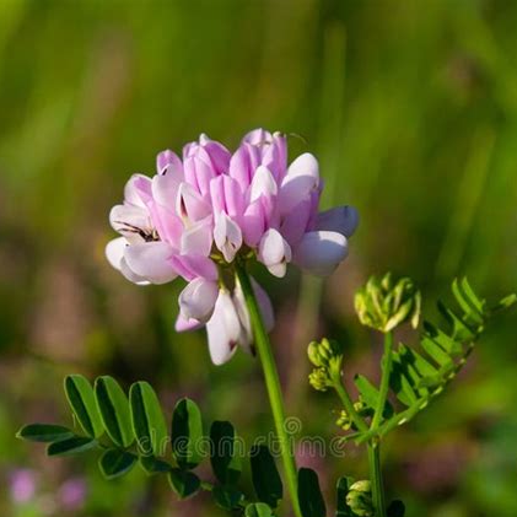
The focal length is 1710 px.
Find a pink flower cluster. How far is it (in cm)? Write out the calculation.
Location: (226, 230)
Edge pixels: (108, 259), (351, 208)
Apparent span = sqrt((351 - 108)^2 + (259 - 208)^2) = 248 px
Physical span ≈ 3.3 cm
Distance = focal length * physical span / apparent span = 1710 * 3.3 / 248 = 22.8 cm
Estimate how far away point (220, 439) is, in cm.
24.0
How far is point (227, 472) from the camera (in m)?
0.242
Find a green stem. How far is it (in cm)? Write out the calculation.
Location: (383, 381)
Edge pixels: (375, 430), (391, 330)
Apparent span = sqrt((391 - 375)^2 + (430 - 330)^2) = 101 px
Physical span ≈ 1.3 cm
Distance = focal length * physical span / apparent span = 1710 * 1.3 / 101 = 22.0 cm
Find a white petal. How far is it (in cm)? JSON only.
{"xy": [224, 329], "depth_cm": 23.7}
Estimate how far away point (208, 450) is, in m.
0.248
